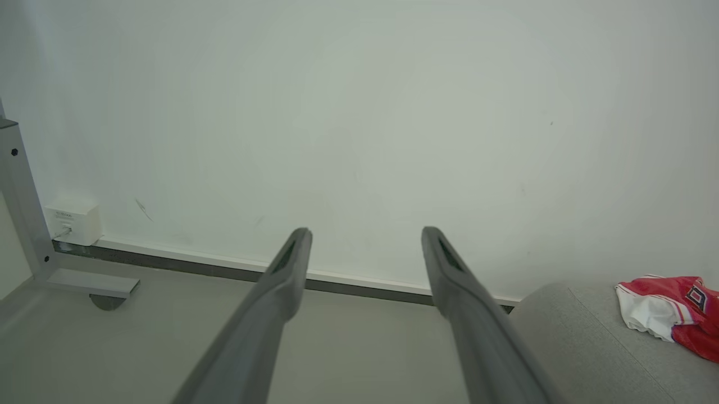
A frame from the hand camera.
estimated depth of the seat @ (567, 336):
472 millimetres
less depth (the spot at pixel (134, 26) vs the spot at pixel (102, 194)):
the spot at pixel (134, 26)
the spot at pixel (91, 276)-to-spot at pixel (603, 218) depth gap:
202 millimetres
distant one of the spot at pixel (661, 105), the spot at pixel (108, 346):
the spot at pixel (661, 105)
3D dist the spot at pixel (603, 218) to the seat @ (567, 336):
464 millimetres
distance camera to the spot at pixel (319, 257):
730 millimetres
